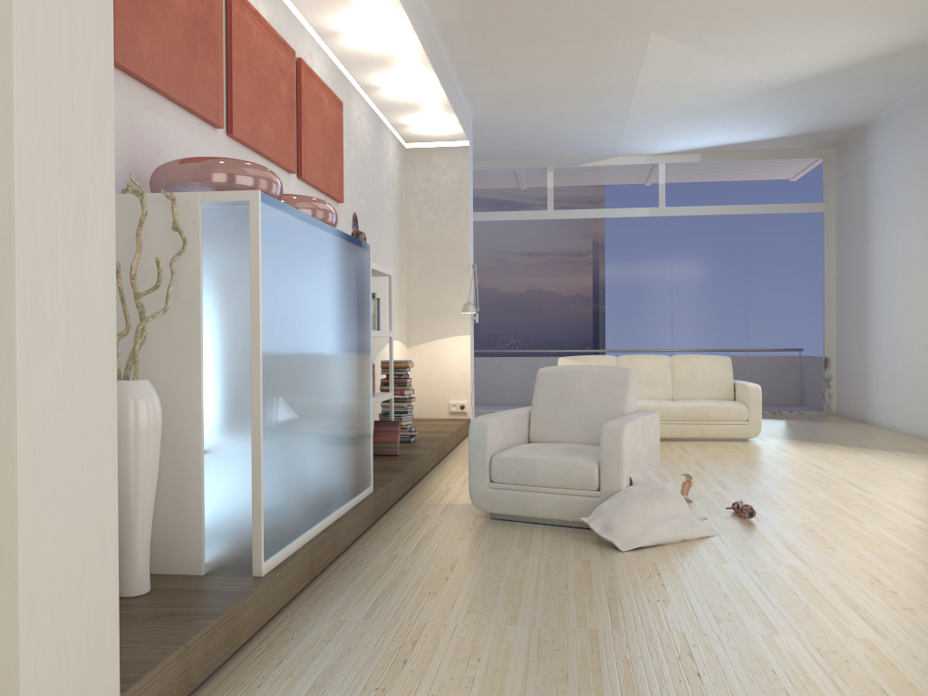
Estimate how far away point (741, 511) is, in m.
4.576
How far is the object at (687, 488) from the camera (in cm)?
510.0
